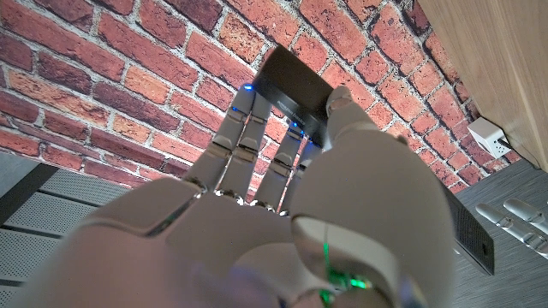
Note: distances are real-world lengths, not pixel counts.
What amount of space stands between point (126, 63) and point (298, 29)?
0.388 metres

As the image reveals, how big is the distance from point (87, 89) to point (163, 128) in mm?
167

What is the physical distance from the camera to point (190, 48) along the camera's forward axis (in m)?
0.417

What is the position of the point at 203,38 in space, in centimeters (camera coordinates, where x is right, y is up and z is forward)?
(-15.9, 24.3, 40.8)

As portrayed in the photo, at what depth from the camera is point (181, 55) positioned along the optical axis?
1.392ft

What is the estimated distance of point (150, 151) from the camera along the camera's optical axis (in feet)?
1.872

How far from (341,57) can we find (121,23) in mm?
474

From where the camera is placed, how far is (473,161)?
762 mm

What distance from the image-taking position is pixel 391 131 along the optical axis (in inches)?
24.31

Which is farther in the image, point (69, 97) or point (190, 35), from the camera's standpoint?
point (69, 97)

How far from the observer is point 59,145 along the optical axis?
52.8cm

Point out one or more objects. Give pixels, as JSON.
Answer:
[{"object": "stapler", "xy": [295, 88]}]

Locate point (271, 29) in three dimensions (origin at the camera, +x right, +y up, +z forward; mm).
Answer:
(-14, 262, 412)

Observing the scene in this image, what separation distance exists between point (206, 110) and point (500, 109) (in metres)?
0.766

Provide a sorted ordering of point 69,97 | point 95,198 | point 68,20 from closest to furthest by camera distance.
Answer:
point 68,20 < point 69,97 < point 95,198

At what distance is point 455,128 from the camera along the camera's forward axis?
0.647 meters

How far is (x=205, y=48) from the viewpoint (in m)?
0.420

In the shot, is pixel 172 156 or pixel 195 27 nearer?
pixel 195 27
